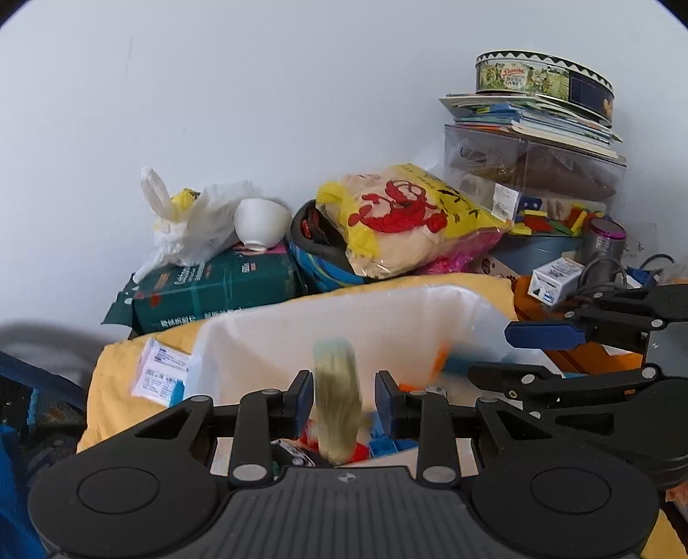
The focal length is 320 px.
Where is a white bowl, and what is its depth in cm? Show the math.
Position in the image: (260, 224)
Edge pixels: (253, 251), (268, 199)
Size in pixels = sqrt((268 - 253)**2 + (251 - 199)**2) = 54 px
Actual size ~ 8.7 cm
Depth = focal length * actual size / size in pixels = 320 * 8.7 / 54 = 51.6 cm
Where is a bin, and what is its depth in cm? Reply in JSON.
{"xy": [387, 301], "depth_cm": 30.2}
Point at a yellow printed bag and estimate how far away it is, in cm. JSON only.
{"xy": [409, 215], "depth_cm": 39.8}
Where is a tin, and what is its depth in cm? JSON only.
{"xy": [542, 80], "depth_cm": 29.0}
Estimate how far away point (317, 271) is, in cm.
48.5
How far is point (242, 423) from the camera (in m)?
0.081
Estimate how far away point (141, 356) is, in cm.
34.3
